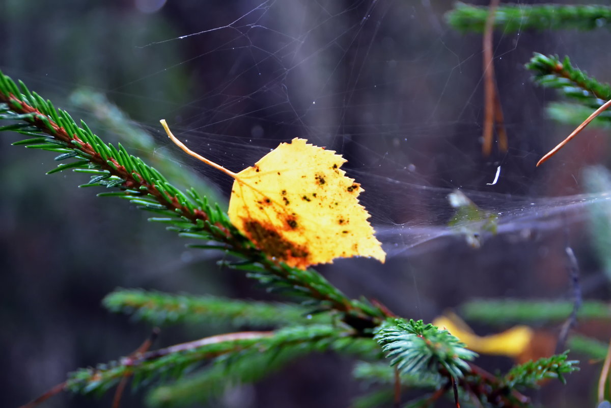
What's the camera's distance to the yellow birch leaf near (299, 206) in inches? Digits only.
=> 3.6
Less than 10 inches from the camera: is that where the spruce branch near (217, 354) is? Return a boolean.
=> True
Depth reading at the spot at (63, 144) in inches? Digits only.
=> 3.2
